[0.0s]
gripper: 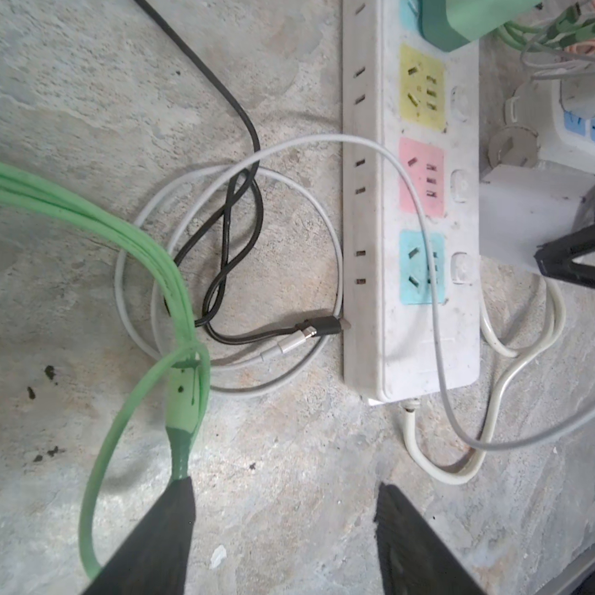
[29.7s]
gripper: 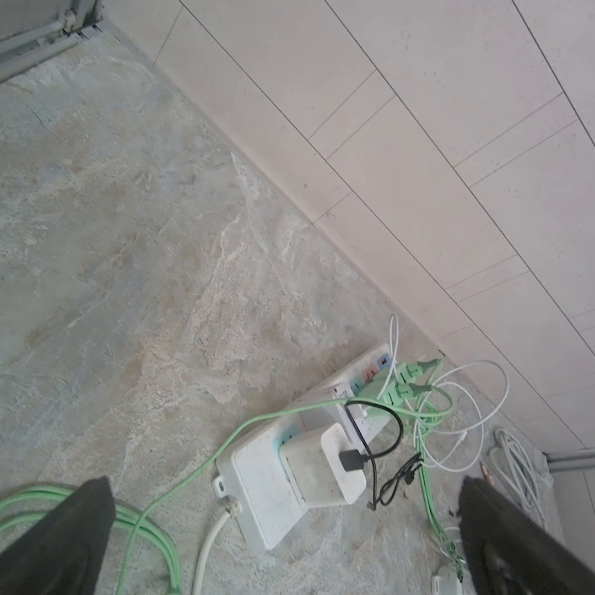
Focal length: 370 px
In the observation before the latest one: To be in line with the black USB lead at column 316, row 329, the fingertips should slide 1.7 cm right.
